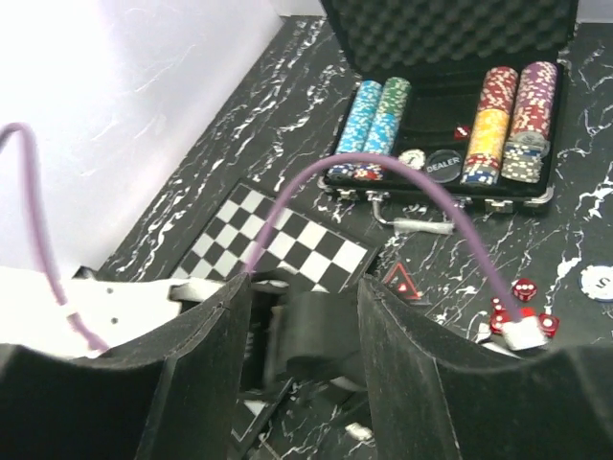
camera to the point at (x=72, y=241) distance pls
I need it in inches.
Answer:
Approximately 30.4in
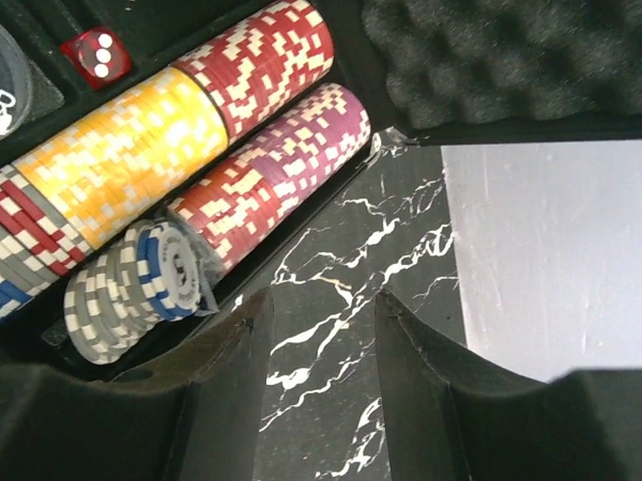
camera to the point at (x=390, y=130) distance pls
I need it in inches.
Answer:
Approximately 9.3in
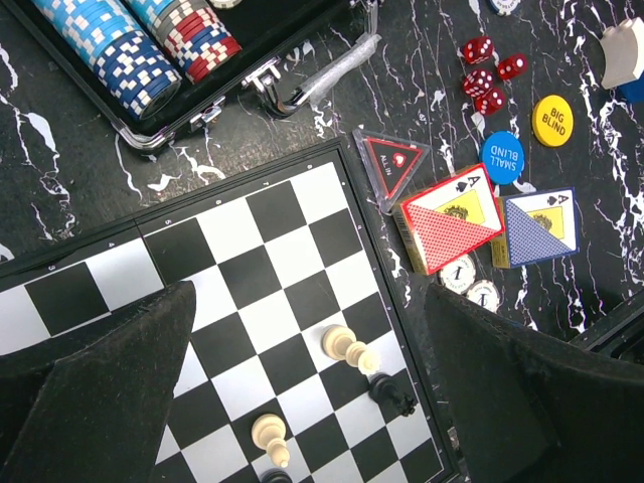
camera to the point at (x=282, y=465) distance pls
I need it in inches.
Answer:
Approximately 9.5in
